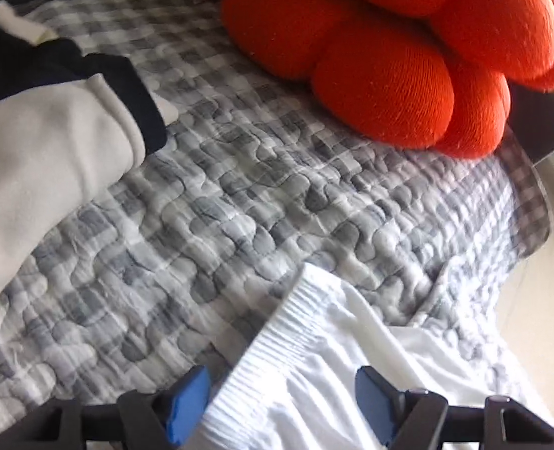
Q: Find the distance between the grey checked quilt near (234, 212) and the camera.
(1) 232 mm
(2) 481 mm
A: (1) 232 mm
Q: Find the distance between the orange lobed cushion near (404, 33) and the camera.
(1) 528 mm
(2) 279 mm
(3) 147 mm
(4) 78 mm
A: (2) 279 mm
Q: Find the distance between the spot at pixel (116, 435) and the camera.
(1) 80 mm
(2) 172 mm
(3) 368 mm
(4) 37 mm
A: (1) 80 mm
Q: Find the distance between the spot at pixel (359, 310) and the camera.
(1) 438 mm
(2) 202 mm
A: (2) 202 mm
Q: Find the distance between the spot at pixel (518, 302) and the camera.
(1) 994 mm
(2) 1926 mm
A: (1) 994 mm
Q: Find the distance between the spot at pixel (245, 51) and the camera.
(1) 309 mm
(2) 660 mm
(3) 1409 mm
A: (1) 309 mm
